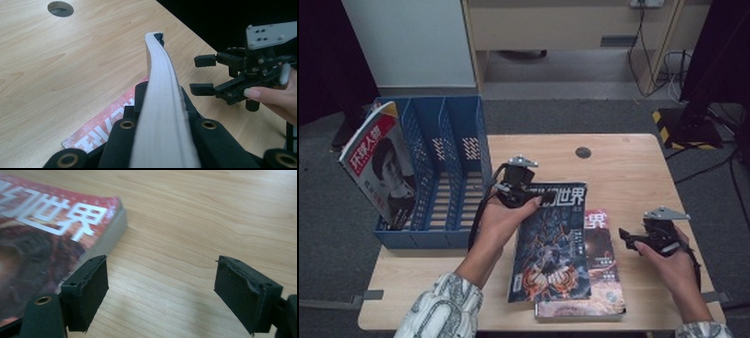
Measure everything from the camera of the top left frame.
### The red magazine seen at (101,132) — depth in m?
Around 0.229 m.

### The spot at pixel (224,116) — depth in m?
Around 0.360 m.

### The spot at pixel (80,121) — depth in m?
Around 0.252 m.

### The spot at pixel (277,164) — depth in m?
Around 0.056 m.

### The spot at pixel (268,155) — depth in m?
Around 0.060 m.

### The spot at pixel (51,51) — depth in m?
Around 0.295 m.

### How far is the red magazine seen at (101,132) to the spot at pixel (51,51) in m?
About 0.171 m apart.

### The spot at pixel (7,102) is less than 0.4 m from camera, true? Reply YES or NO.
YES

